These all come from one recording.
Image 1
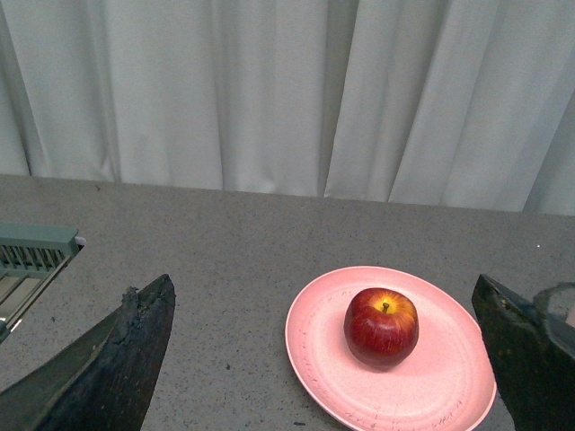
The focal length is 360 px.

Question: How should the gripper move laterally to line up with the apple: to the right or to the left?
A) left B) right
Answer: B)

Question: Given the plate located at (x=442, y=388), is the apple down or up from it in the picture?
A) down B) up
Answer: B)

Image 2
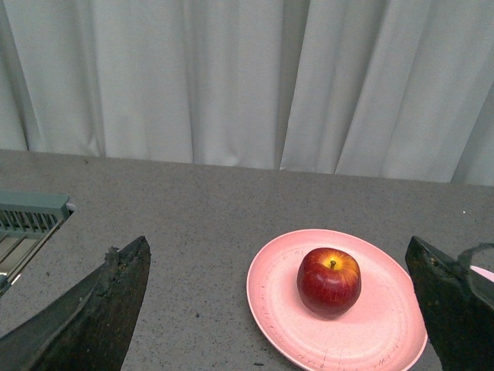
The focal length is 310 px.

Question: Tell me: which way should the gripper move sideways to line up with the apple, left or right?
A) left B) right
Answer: B)

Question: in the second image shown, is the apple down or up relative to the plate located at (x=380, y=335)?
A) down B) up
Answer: B)

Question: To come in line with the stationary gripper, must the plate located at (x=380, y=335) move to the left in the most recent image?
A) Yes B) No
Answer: A)

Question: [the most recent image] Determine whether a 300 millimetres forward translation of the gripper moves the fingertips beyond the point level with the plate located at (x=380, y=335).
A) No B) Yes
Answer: B)

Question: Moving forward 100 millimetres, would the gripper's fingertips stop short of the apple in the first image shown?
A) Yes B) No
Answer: A)

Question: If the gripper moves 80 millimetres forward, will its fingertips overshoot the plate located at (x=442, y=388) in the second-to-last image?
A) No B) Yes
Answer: A)

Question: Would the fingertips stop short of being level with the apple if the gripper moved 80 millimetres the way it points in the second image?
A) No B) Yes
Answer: B)

